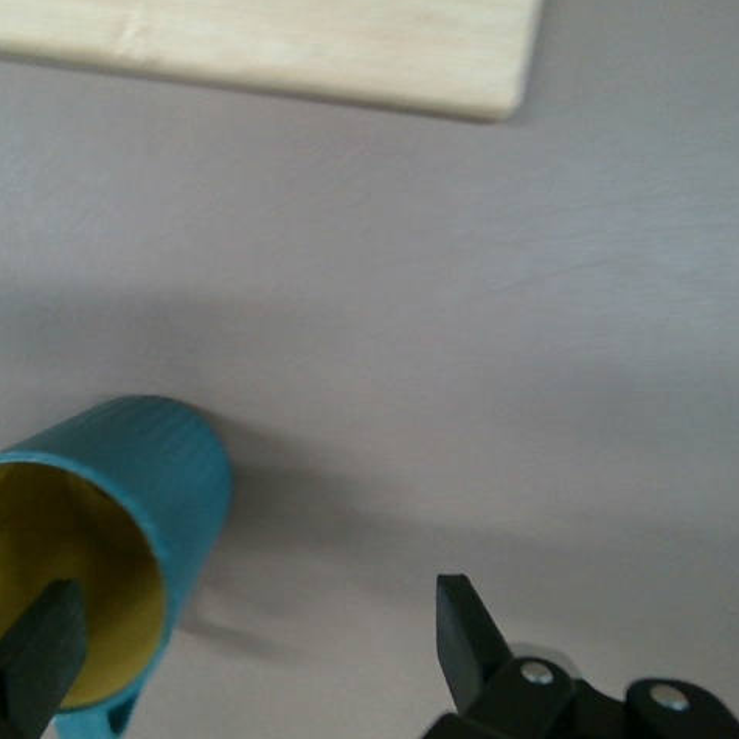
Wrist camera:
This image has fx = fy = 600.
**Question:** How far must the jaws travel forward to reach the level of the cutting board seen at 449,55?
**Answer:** Close to 66 mm.

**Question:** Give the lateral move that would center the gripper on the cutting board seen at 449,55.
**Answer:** Approximately 64 mm right.

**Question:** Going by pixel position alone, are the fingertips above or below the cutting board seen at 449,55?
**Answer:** The fingertips appear below the cutting board seen at 449,55 in the image.

